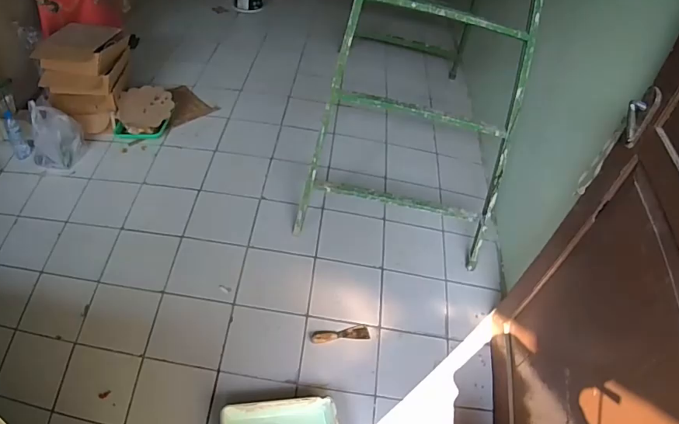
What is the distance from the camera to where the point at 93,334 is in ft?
3.868

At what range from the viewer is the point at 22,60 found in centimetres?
154.5

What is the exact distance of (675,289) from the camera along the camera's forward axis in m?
0.650

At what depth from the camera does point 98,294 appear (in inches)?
50.28

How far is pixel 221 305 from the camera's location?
132.5 centimetres

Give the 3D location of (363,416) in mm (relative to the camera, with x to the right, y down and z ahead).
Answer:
(69, 525, 1157)

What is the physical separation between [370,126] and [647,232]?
1.368 m

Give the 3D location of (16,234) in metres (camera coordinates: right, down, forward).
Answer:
(-1.082, 0.029, 1.351)

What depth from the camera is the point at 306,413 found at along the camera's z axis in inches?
43.67

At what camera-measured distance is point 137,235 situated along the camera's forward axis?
1.459 m

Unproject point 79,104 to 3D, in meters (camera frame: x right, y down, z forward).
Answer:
(-0.964, -0.450, 1.604)

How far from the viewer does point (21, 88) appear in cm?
157.0

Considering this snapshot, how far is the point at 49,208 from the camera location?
4.798 ft
